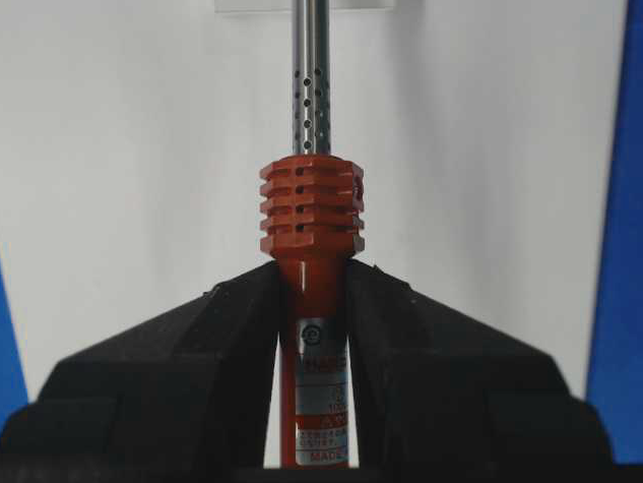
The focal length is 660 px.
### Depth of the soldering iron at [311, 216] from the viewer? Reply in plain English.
The z-distance from the camera to the soldering iron at [311, 216] is 0.151 meters.

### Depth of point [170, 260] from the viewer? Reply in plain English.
The z-distance from the camera to point [170, 260] is 0.243 meters.

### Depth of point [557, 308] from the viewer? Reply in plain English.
The z-distance from the camera to point [557, 308] is 0.270 meters.

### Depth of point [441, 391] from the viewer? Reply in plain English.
The z-distance from the camera to point [441, 391] is 0.078 meters.

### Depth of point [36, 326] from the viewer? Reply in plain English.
The z-distance from the camera to point [36, 326] is 0.245 meters.

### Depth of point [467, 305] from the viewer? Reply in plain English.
The z-distance from the camera to point [467, 305] is 0.264 meters.

